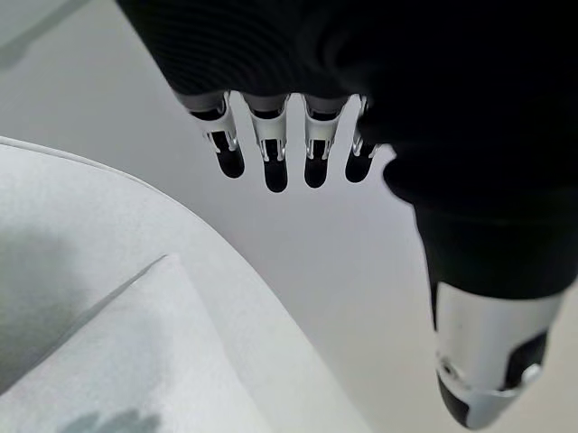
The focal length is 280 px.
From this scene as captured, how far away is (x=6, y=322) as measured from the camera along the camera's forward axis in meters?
0.202

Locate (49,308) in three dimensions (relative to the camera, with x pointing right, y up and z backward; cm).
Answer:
(-19.4, -6.0, -22.3)

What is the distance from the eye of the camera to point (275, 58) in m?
0.063

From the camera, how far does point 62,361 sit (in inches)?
8.05

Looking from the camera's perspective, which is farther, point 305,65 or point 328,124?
point 328,124

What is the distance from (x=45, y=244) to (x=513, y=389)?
0.303m

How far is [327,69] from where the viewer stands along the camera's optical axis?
6.1 cm

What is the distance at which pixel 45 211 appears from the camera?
9.08 inches

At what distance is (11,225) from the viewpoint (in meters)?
0.215

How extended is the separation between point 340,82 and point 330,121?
9.1 centimetres

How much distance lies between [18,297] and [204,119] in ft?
0.690

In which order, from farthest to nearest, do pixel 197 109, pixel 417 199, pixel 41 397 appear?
1. pixel 41 397
2. pixel 197 109
3. pixel 417 199

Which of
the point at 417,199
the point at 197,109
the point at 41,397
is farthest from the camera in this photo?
the point at 41,397

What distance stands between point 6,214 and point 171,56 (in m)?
0.238

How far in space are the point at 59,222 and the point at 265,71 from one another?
0.256 metres

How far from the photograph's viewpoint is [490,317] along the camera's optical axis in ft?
0.214

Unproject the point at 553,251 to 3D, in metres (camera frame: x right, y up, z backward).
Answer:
(0.049, -0.004, -0.054)

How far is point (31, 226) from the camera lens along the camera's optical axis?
0.732ft

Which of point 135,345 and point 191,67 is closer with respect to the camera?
point 191,67

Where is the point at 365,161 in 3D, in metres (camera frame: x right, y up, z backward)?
(0.046, 0.047, -0.185)

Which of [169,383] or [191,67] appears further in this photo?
[169,383]

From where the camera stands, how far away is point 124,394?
0.216 metres

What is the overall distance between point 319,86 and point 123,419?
259mm
